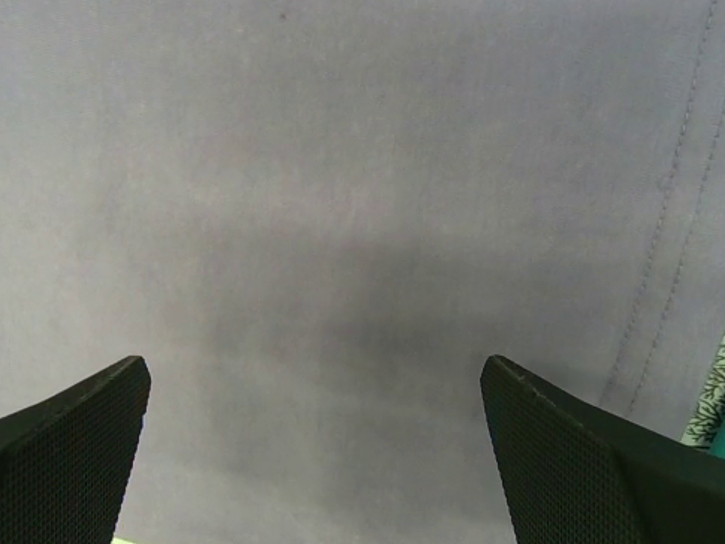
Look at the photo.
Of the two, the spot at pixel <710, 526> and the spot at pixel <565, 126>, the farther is the spot at pixel <565, 126>.
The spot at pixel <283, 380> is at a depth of 180 millimetres.
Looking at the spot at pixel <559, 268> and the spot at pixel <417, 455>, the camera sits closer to the spot at pixel <559, 268>.
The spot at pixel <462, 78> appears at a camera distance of 141 millimetres.
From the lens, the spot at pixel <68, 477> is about 97 millimetres away.
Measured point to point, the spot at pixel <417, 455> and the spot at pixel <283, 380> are 47 millimetres apart.
